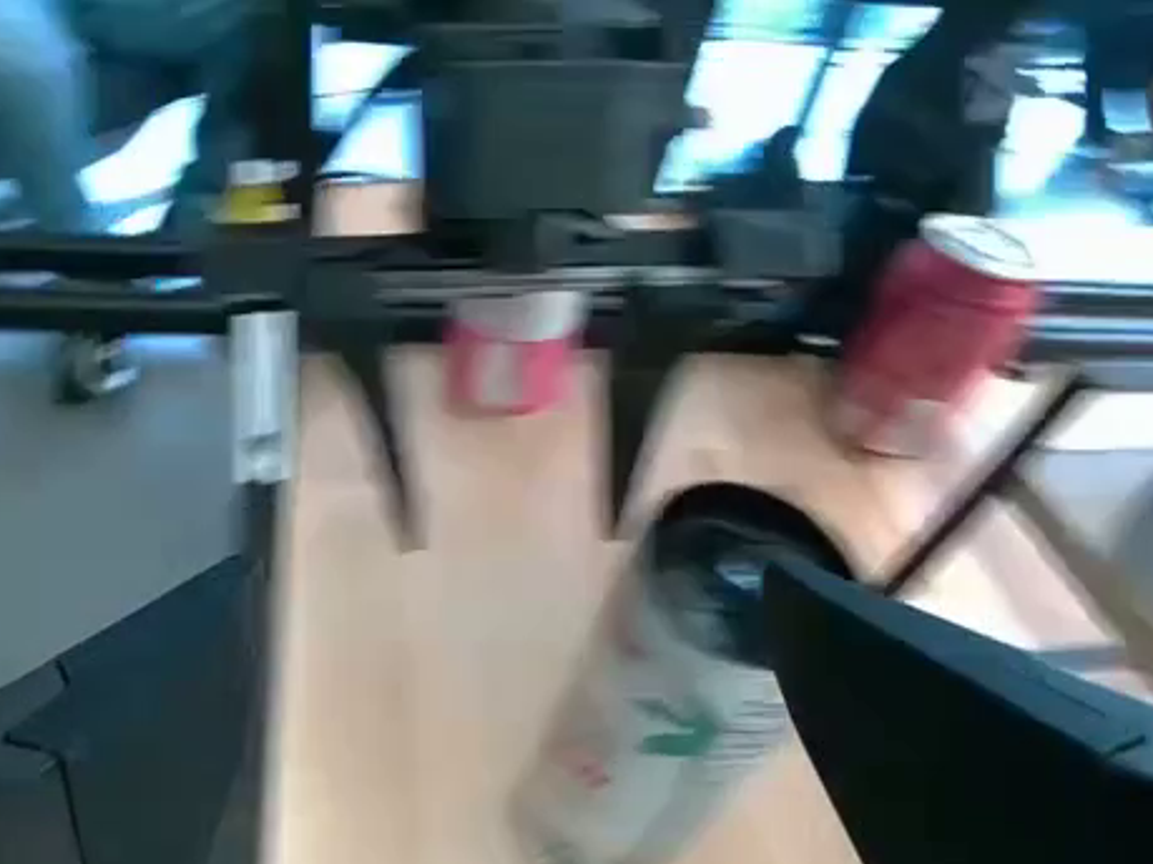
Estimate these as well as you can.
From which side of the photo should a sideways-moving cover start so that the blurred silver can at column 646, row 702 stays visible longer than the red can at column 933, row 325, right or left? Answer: Right.
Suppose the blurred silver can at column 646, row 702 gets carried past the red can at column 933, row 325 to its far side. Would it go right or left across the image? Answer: Right.
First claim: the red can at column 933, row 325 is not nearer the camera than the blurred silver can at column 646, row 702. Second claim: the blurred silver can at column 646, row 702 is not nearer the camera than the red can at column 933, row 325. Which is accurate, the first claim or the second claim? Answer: The first claim.
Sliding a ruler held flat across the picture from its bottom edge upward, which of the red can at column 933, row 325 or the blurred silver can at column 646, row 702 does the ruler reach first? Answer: The blurred silver can.
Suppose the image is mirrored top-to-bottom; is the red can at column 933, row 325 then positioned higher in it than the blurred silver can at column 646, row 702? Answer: No.
